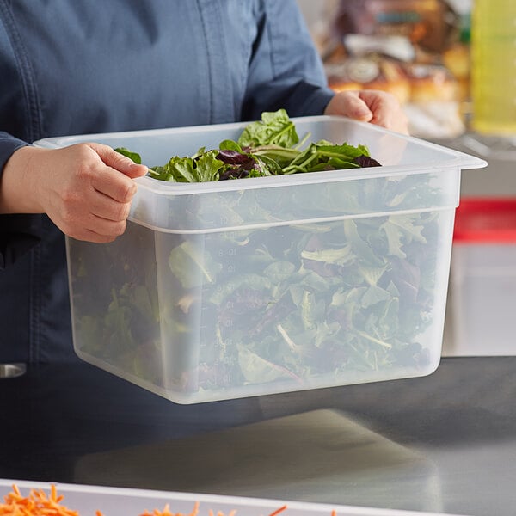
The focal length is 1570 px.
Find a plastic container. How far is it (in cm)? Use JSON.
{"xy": [270, 271], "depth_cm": 146.1}
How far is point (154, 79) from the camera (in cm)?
182.8
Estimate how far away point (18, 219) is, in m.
1.642
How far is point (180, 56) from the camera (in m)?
1.843
